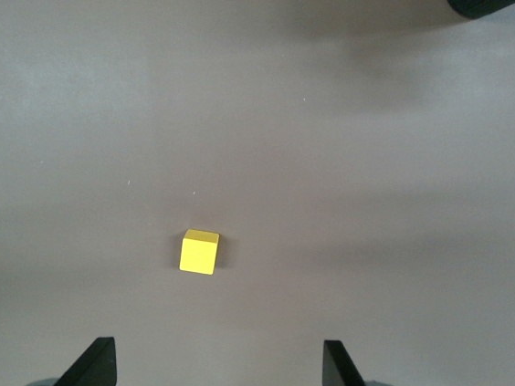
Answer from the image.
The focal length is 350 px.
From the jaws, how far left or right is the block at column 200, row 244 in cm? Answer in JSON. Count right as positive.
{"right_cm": -5.0}
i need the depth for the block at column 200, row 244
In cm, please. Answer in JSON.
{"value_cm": 49.8}
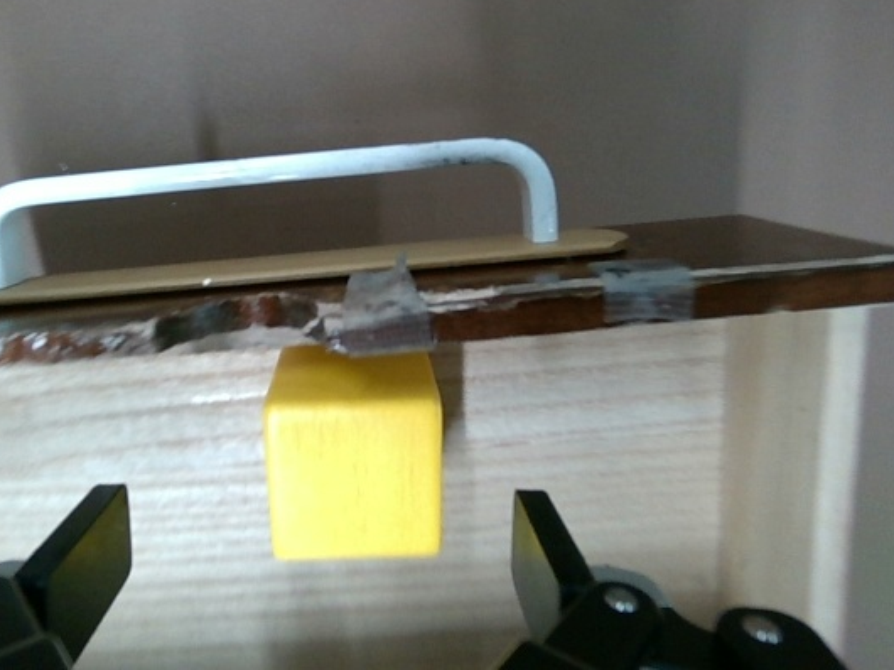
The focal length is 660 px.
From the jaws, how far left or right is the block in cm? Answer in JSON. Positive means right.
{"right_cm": 0.6}
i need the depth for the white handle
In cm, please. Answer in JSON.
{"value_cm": 19.0}
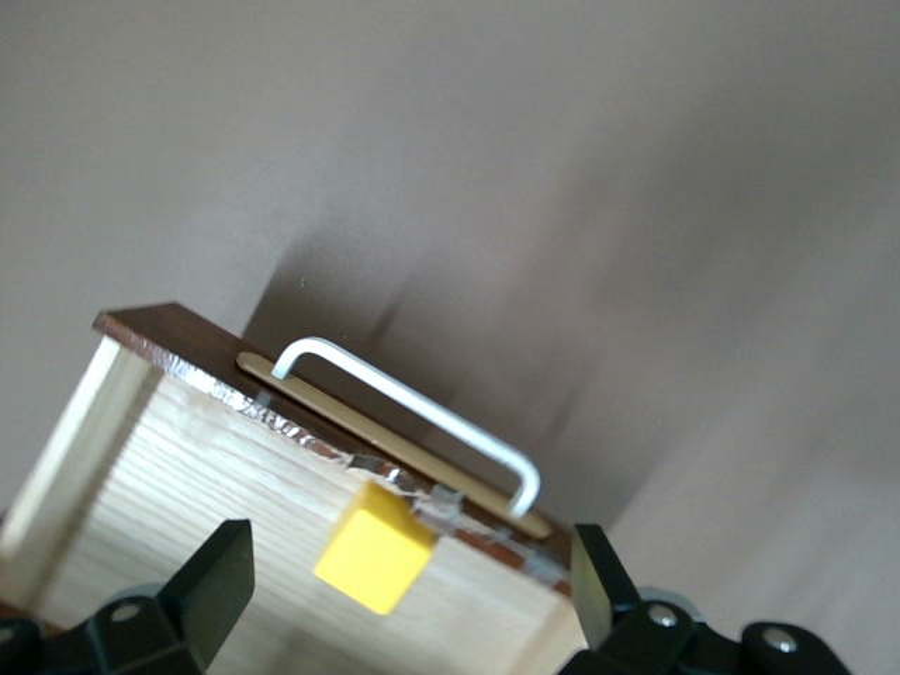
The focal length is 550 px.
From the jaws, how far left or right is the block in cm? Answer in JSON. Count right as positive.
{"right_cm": -2.9}
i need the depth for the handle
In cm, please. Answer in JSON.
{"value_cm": 30.3}
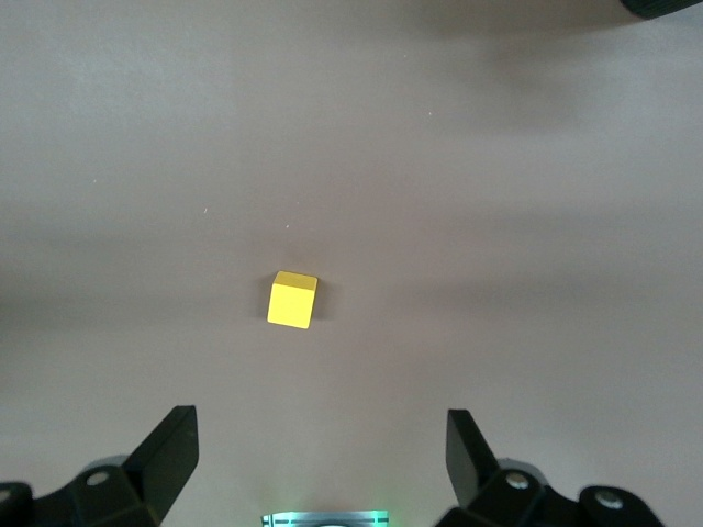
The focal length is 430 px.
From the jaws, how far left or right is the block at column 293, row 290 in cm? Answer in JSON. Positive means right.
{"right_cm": -5.4}
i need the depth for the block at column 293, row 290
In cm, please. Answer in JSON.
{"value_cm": 48.1}
